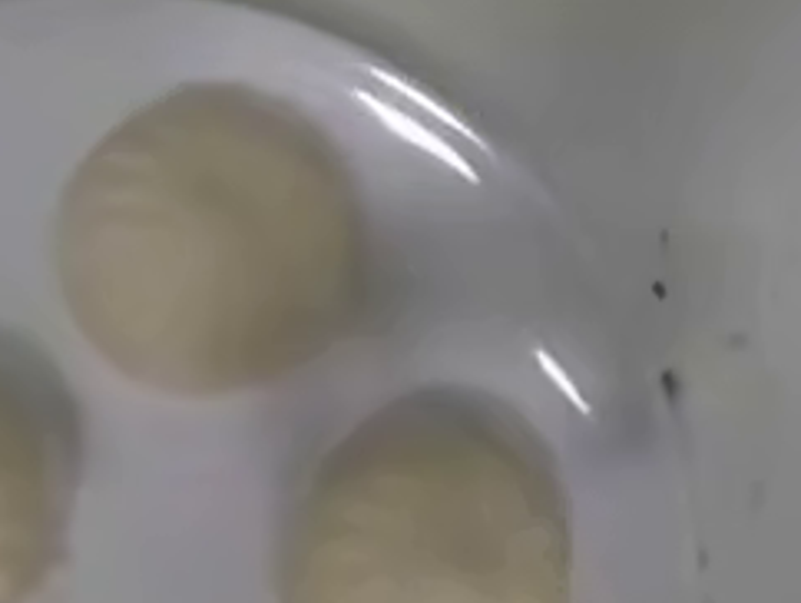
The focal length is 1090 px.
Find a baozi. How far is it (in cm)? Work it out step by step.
Location: (428, 551)
Opposite edges: (282, 556), (570, 556)
Apparent size = 570 - 282 = 288 px
True size ≈ 8.2 cm
Depth = focal length * true size / apparent size = 1090 * 8.2 / 288 = 31.0 cm
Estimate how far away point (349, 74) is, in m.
0.291
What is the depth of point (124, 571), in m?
0.289
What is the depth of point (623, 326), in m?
0.311
